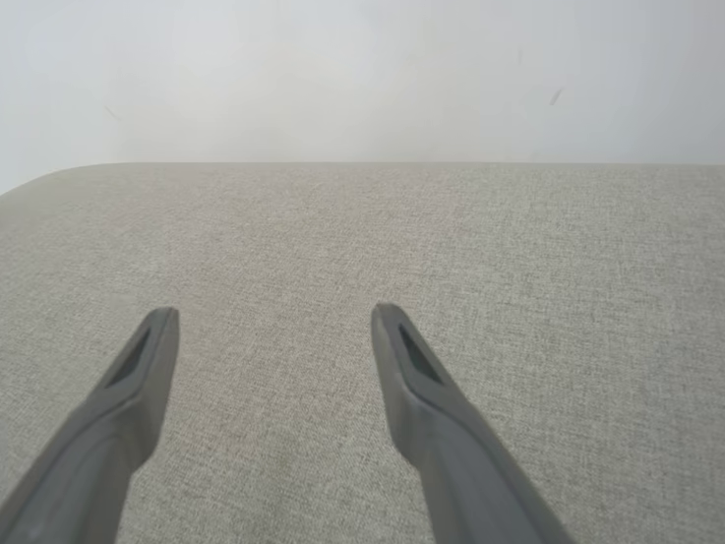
<question>Is the point at column 285, row 170 farther from the camera than the point at column 182, row 28, or is it the other way around?</question>
<answer>point at column 182, row 28</answer>
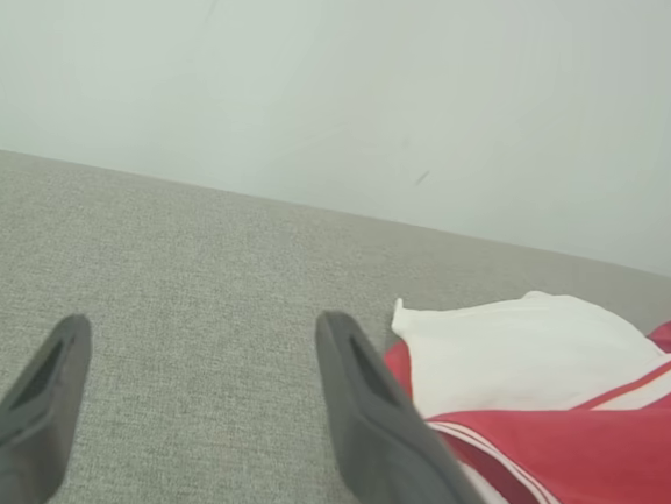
<question>Is the garment at column 521, row 356 farther from the camera than the point at column 183, row 462, or is it the other way around?</question>
<answer>garment at column 521, row 356</answer>
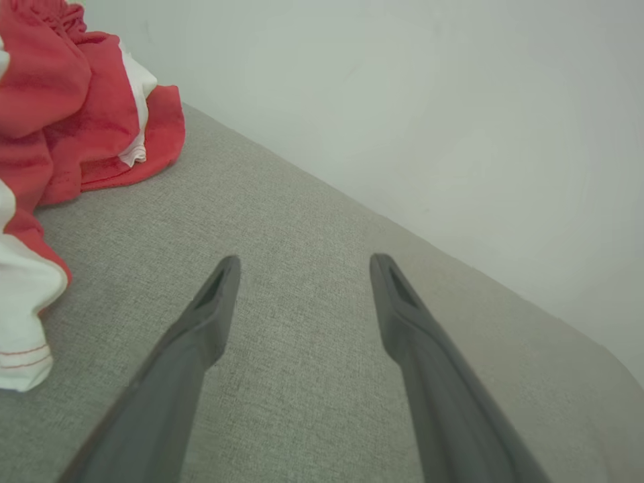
<question>Is the point at column 249, row 56 farther from the camera than the point at column 168, row 253, or is it the other way around?</question>
<answer>point at column 249, row 56</answer>
